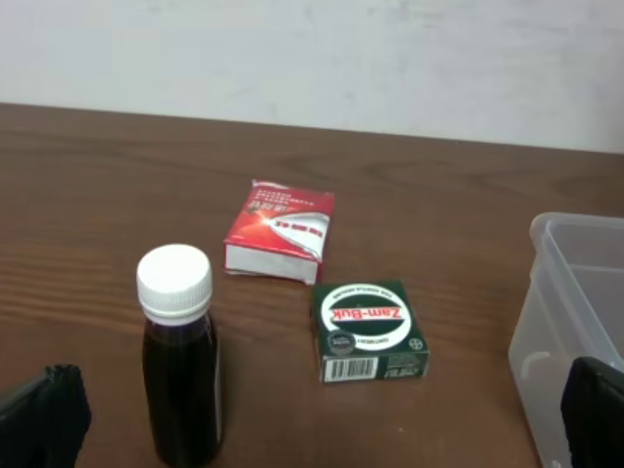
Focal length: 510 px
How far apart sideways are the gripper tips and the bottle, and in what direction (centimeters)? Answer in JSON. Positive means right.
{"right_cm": -5}
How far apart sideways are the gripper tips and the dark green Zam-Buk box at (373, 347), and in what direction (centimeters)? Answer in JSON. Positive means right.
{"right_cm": 3}
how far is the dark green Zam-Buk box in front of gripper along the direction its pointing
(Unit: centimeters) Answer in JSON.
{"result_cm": 15}
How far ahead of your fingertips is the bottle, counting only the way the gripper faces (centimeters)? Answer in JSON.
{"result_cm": 9}
